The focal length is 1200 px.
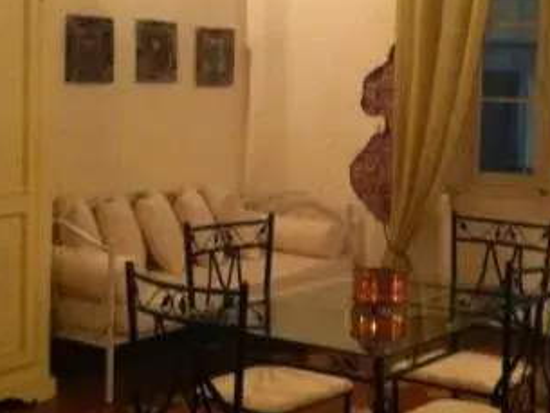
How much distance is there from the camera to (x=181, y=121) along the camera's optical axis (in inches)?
258

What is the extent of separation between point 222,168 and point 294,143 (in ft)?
1.46

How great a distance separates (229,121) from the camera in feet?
22.6

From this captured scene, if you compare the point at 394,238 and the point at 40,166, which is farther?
the point at 394,238

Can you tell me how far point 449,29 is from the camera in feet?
19.6

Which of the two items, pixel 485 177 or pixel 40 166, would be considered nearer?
pixel 40 166

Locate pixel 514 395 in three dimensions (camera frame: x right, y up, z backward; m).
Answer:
(0.75, -0.59, -3.75)

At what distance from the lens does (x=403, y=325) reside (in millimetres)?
3652

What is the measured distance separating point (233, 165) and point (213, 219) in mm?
667

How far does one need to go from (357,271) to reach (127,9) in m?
2.77

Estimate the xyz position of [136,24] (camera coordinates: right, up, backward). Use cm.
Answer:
(-71, 94, -620)

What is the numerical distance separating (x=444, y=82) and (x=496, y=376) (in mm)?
2398

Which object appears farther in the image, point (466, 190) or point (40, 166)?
point (466, 190)

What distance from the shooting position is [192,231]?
14.9 ft

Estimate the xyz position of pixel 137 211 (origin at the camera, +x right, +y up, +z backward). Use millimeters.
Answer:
(-676, -24, -6021)

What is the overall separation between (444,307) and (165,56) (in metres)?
2.90

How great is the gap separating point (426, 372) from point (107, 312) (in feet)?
5.53

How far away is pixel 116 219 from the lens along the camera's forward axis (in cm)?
583

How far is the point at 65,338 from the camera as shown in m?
5.45

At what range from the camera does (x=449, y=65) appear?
5.99m

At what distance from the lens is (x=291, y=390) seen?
12.6ft
